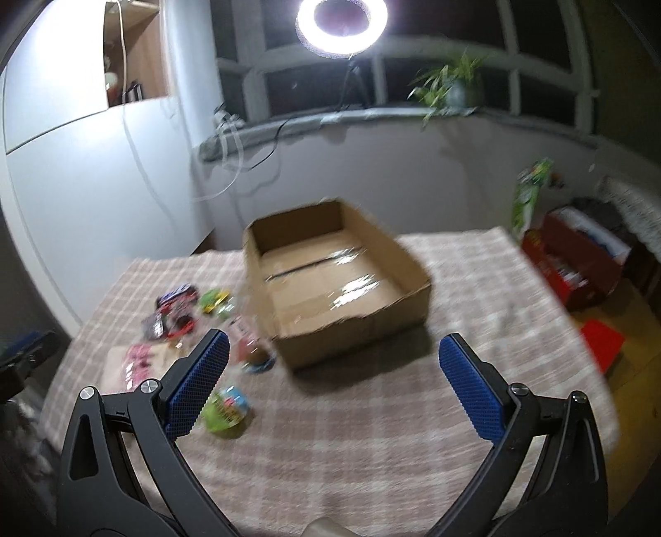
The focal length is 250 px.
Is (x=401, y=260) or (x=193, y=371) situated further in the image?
(x=401, y=260)

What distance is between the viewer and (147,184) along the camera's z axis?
53.6cm

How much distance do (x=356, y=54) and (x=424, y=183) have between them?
1.548 feet

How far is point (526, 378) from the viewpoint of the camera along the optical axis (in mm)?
173

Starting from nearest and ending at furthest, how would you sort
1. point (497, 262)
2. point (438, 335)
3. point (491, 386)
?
point (491, 386)
point (438, 335)
point (497, 262)

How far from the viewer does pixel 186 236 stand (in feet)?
2.362

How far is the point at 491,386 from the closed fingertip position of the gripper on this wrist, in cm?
8.3

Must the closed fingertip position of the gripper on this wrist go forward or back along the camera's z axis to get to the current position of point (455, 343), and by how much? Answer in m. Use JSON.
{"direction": "back", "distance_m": 0.035}

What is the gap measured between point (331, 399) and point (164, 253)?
647 mm

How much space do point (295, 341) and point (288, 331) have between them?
0.275ft

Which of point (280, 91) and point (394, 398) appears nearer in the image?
point (394, 398)

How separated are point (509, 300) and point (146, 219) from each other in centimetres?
78.6

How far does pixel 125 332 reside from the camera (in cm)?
29.2

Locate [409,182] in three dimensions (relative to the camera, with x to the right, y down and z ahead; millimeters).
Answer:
(238, -239, 732)

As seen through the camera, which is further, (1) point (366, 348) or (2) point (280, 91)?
(2) point (280, 91)

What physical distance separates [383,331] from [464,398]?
15.7 cm

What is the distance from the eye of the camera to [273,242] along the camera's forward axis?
0.420m

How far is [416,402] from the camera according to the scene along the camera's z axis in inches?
7.38

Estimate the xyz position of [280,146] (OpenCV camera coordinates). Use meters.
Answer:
(-0.156, -0.344, 0.702)

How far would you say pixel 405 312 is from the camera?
22.8 cm

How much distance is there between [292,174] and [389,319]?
64.1cm

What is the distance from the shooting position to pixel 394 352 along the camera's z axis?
0.782 feet

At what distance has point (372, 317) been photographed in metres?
0.211

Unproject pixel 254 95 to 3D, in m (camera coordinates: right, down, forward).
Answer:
(-0.447, -0.951, 1.191)

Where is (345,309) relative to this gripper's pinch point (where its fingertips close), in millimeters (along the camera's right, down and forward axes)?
(15, 21, 166)

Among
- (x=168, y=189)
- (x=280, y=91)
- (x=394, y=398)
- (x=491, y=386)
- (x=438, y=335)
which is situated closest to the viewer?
(x=491, y=386)

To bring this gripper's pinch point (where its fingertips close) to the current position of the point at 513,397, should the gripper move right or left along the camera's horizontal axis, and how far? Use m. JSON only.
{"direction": "right", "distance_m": 0.057}
